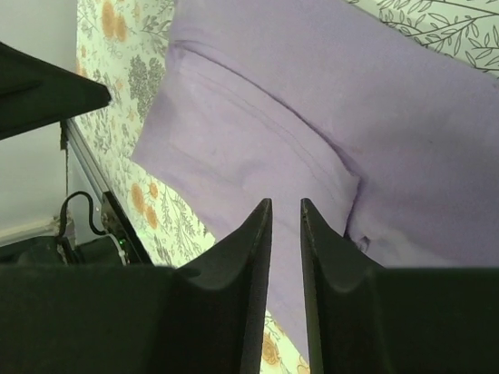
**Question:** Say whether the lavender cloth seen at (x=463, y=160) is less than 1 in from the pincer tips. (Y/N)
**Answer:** N

